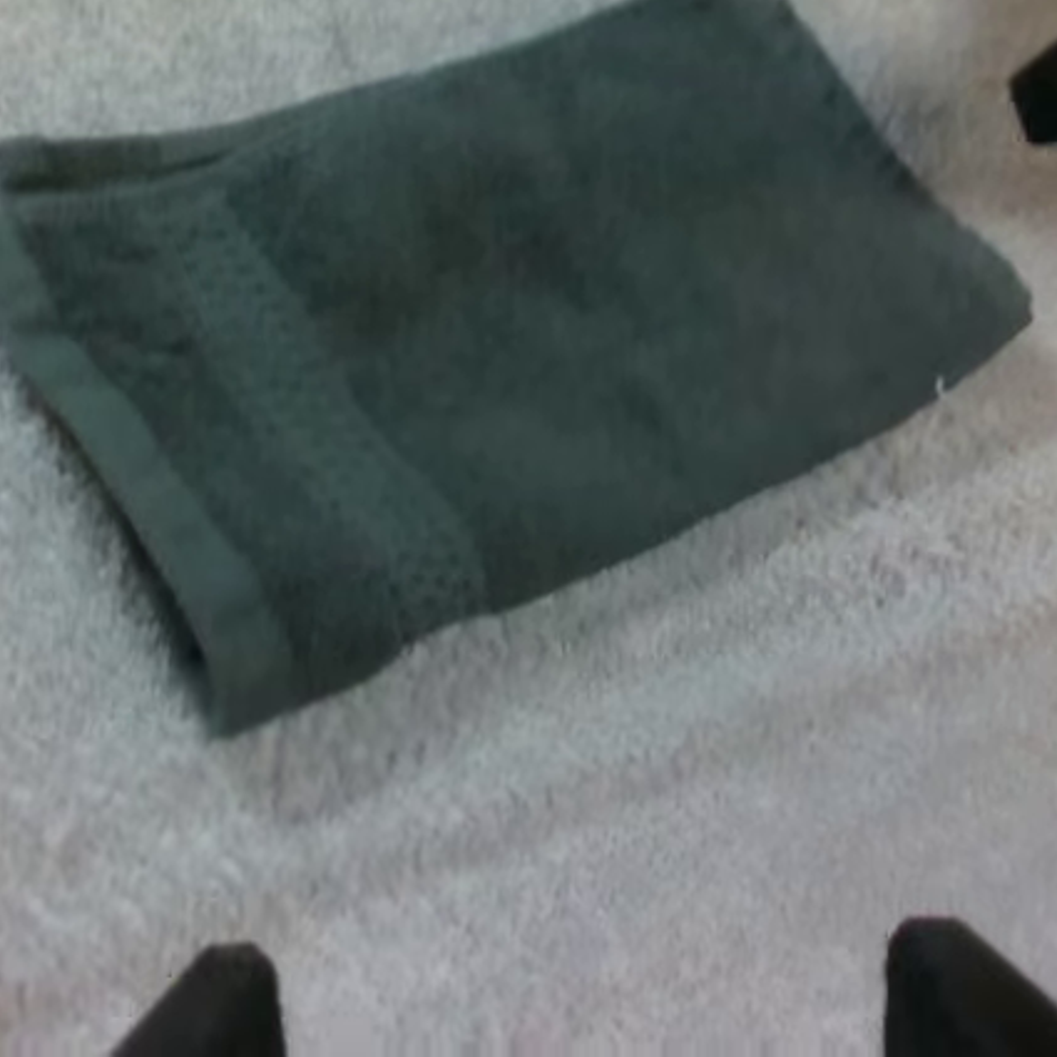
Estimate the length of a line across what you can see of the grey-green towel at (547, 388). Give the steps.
Real size ≈ 12.9 cm
Endpoints: (405, 77), (625, 559)
Size in pixels = √((625 - 405)² + (559 - 77)²) = 530 px
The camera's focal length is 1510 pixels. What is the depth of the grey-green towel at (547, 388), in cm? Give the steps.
Distance = focal length · real size / size in pixels = 1510 · 12.9 / 530 = 36.8 cm
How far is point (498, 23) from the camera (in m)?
0.391
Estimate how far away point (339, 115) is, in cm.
35.6
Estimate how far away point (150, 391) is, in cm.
31.0
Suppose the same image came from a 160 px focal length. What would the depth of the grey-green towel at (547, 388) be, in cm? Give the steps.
Distance = focal length · real size / size in pixels = 160 · 12.9 / 530 = 3.9 cm
